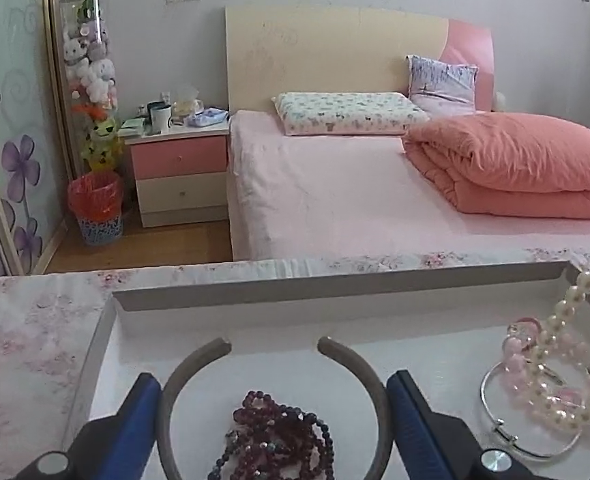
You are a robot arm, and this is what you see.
In this image, the depth of point (389, 440) is roughly 10 cm.
Of point (33, 469) and point (370, 203), the one with the larger depth is point (370, 203).
Point (389, 440) and point (189, 476) are 11 cm apart.
Measured from the camera, point (189, 476) is 16 cm away.
The difference in camera distance, point (8, 285) minus point (92, 375), is 11 cm.
The image puts point (36, 339) at a depth of 24 cm.
